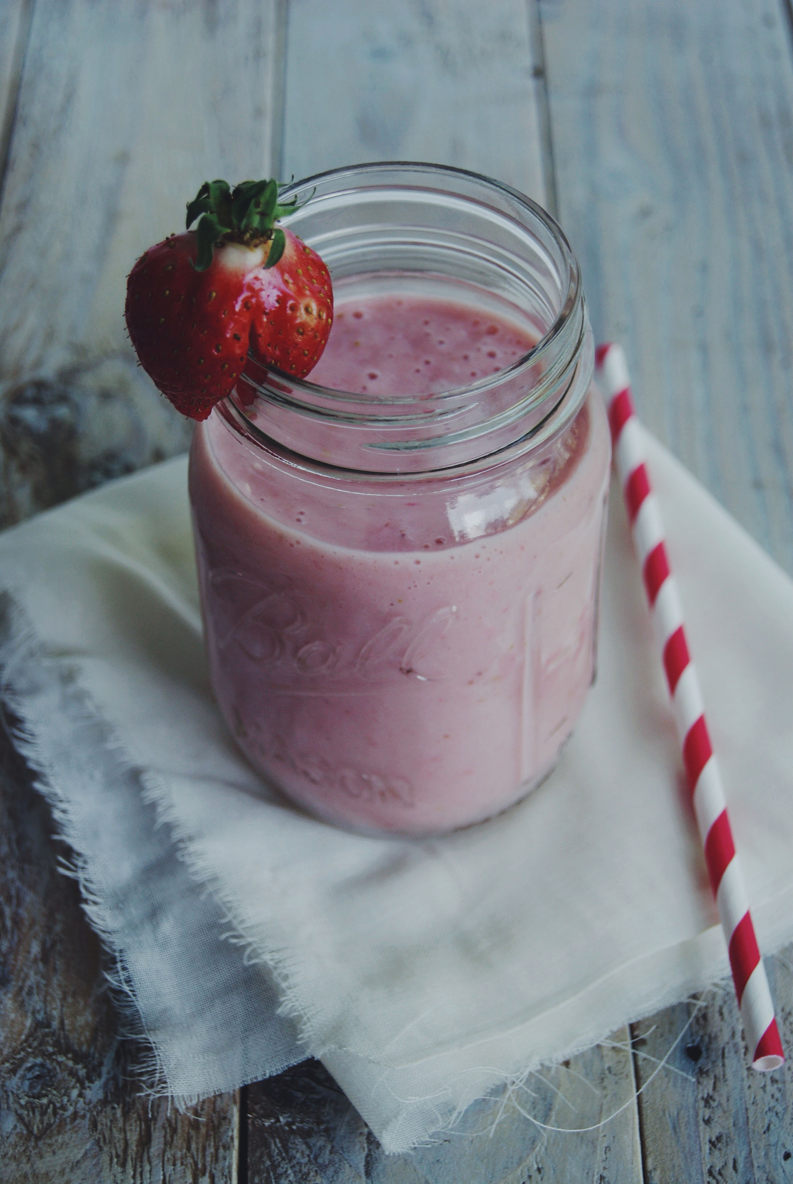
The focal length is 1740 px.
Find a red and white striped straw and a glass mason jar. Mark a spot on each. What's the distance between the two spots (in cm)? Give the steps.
Red and white striped straw: pixel (691, 716), depth: about 37.2 cm
Glass mason jar: pixel (413, 523), depth: about 31.2 cm
Difference in the image plane: about 7.1 cm
Depth difference = 37.2 - 31.2 = 6.0 cm
Distance = sqrt(difference in the image plane^2 + depth difference^2) = sqrt(7.1^2 + 6.0^2) = 9.3 cm
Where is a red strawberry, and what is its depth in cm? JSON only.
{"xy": [227, 297], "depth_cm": 28.2}
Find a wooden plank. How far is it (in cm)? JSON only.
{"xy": [465, 1150], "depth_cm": 33.4}
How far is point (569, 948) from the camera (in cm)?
34.8
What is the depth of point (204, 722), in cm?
38.7
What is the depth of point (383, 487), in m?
0.306
